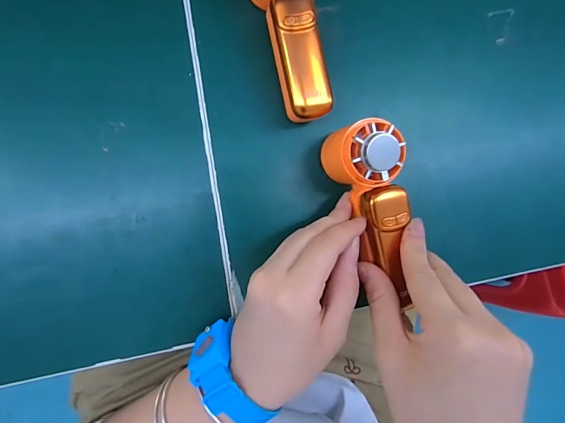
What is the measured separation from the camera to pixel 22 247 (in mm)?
230

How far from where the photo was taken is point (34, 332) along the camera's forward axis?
0.760 feet

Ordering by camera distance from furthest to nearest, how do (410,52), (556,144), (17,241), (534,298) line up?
1. (534,298)
2. (556,144)
3. (410,52)
4. (17,241)

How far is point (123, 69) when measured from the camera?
240mm

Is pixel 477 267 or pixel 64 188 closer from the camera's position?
pixel 64 188

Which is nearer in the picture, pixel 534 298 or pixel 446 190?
pixel 446 190

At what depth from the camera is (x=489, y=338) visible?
17.5 cm

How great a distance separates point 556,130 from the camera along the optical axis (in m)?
0.315

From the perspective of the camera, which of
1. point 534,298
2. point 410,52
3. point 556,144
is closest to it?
point 410,52

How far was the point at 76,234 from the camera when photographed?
23.3 centimetres

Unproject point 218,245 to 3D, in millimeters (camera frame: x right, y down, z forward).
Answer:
(-47, 23, 255)

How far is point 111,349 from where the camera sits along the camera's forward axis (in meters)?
0.243

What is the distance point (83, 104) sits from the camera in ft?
0.770

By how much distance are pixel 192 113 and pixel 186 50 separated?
47mm

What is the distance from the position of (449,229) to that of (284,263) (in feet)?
0.546

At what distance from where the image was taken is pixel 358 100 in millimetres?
268

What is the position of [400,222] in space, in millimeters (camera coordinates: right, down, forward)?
(75, 6, 234)

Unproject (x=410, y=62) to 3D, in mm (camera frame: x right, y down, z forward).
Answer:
(101, -119, 279)

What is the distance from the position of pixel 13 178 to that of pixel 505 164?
0.375 m

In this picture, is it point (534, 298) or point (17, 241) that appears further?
point (534, 298)

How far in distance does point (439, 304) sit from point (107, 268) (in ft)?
0.682

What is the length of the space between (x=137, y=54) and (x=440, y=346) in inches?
10.27

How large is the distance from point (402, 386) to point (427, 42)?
248 millimetres
